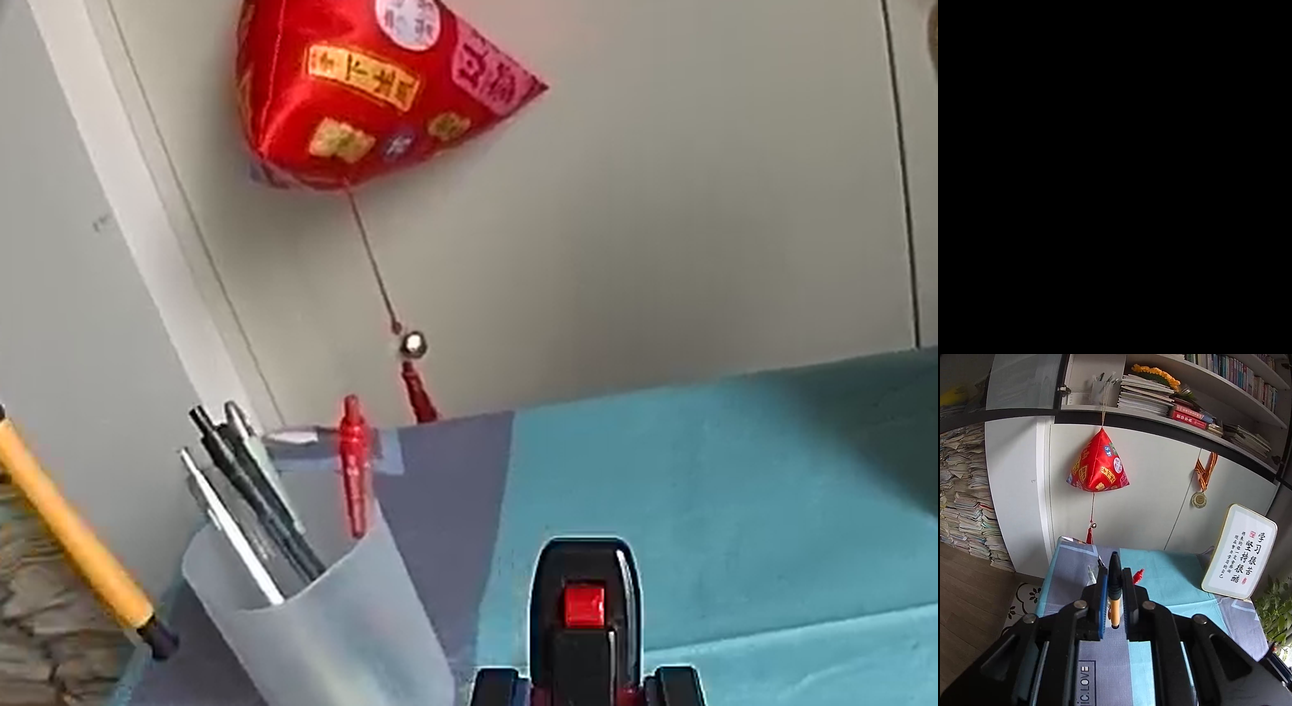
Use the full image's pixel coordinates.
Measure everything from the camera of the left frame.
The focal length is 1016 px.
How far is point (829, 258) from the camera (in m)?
0.706
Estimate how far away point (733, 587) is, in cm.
40.8
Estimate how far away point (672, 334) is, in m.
0.758
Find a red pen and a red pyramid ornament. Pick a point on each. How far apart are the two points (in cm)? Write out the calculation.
Red pen: at (351, 457), depth ≈ 32.3 cm
Red pyramid ornament: at (367, 66), depth ≈ 53.3 cm
Difference in the image plane ≈ 21.8 cm
Depth difference = 53.3 − 32.3 = 21.0 cm
Distance = √(difference in the image plane² + depth difference²) = √(21.8² + 21.0²) = 30.3 cm
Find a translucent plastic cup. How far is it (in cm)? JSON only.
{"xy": [327, 645], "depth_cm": 33.6}
